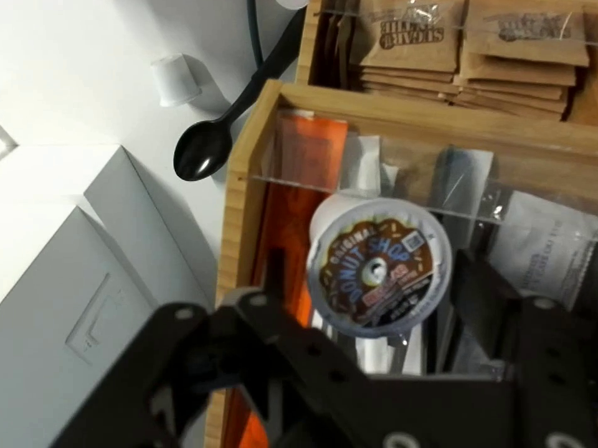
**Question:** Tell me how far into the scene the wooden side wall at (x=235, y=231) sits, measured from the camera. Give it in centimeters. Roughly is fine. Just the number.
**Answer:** 17

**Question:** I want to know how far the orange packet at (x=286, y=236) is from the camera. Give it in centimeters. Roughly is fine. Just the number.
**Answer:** 20

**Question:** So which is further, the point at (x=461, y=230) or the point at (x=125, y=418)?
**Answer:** point at (x=461, y=230)

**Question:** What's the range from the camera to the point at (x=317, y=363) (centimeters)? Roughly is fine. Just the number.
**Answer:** 9

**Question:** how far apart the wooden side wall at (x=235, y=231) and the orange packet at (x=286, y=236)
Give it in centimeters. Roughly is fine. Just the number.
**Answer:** 3

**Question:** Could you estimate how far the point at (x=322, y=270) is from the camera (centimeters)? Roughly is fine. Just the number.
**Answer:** 15

